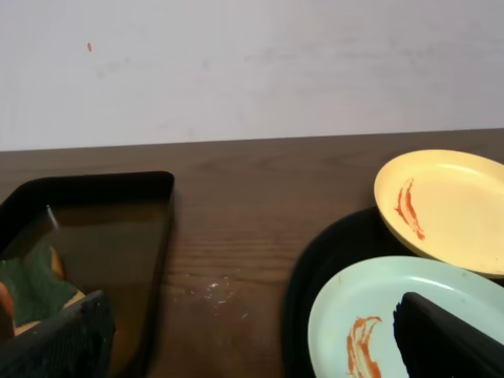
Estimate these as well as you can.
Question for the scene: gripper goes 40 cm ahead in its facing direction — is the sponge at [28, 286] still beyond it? no
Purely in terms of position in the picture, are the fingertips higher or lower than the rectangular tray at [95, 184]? lower
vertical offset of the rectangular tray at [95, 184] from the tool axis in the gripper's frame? 10.8 cm down
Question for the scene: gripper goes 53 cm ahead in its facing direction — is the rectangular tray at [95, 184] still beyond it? no
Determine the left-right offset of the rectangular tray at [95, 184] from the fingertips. 19.8 cm left
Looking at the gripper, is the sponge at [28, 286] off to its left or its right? left
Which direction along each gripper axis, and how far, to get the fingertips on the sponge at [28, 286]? 19.2 cm left, 12.9 cm down, 15.2 cm forward
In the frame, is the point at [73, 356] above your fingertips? no
